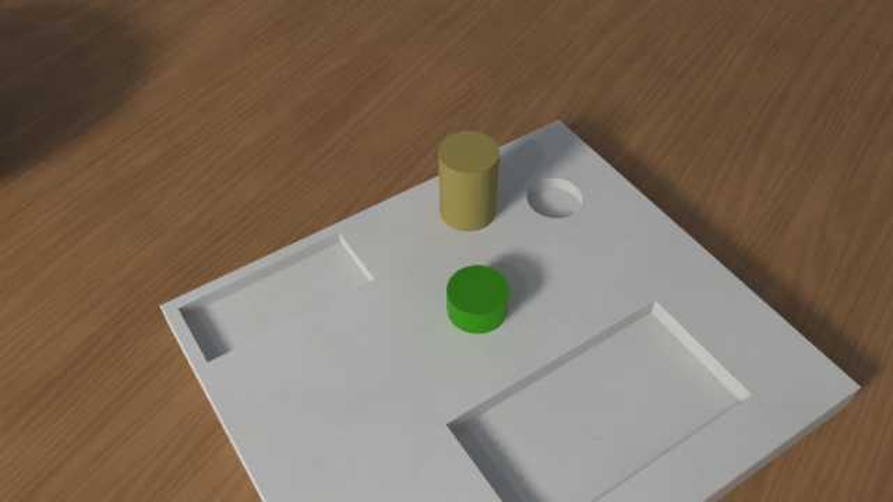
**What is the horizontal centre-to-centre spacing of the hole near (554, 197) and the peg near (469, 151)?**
Approximately 3.9cm

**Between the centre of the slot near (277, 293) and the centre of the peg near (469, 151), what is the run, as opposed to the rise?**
Approximately 9.0cm

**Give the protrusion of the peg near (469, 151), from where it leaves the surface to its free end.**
Approximately 3.5cm

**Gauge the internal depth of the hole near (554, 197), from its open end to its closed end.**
Approximately 0.6cm

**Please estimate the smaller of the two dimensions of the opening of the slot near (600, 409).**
Approximately 5.2cm

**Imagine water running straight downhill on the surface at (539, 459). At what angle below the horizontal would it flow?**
Approximately 0°

